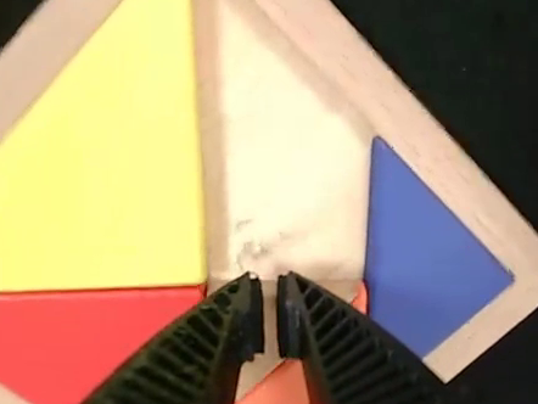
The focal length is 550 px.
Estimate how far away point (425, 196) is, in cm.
13.1
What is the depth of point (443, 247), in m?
0.14
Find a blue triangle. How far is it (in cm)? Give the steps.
Pixel: (431, 275)
Edge pixels: (367, 283), (447, 207)
Size in the image = √((447 − 367)² + (283 − 207)²) = 110 px
Actual size ≈ 2.7 cm
Distance from the camera = focal length × actual size ÷ size in the image = 550 × 2.7 ÷ 110 = 13.5 cm
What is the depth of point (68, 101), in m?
0.12
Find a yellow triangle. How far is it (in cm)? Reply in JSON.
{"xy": [85, 201], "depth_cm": 12.4}
